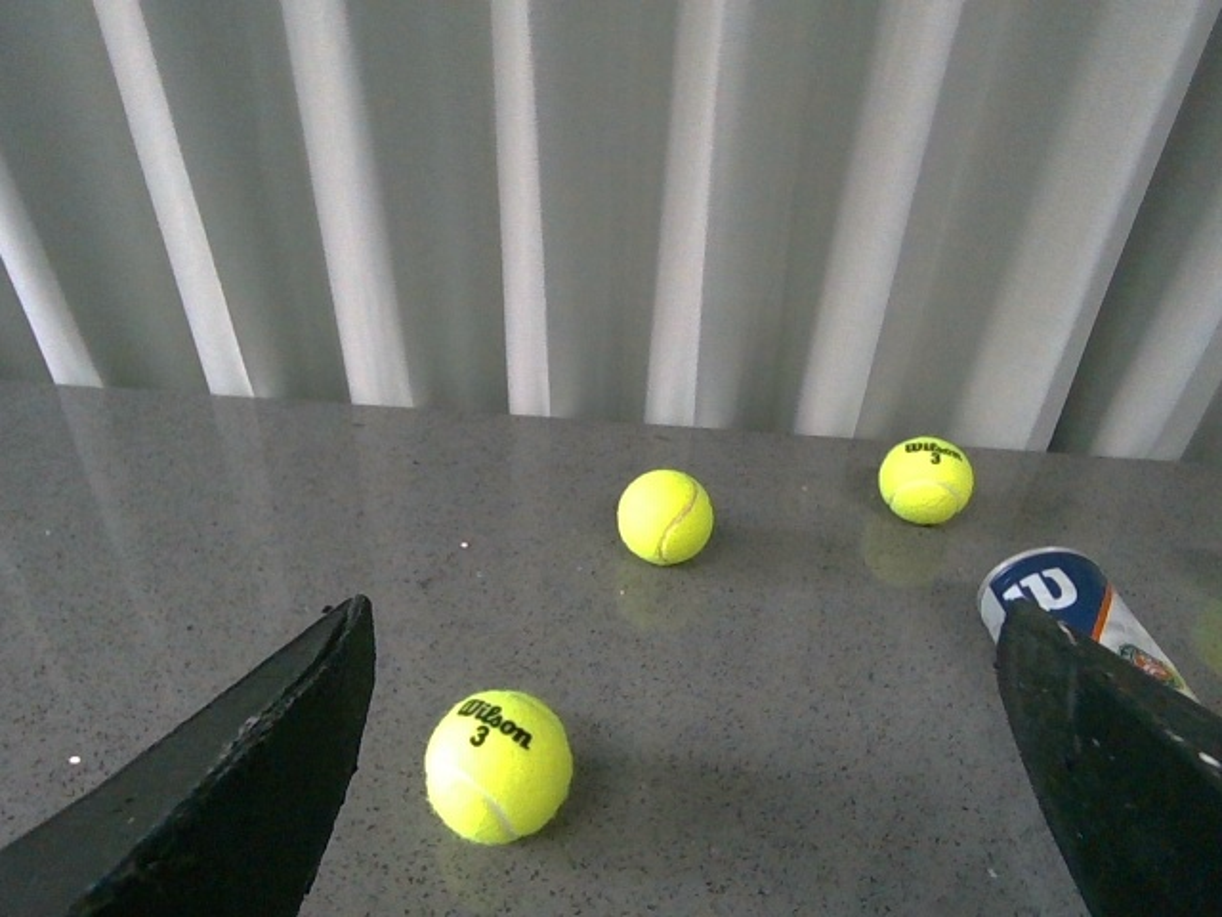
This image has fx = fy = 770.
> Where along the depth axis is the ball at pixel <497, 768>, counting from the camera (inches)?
12.9
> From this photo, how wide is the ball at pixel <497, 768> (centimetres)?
6.7
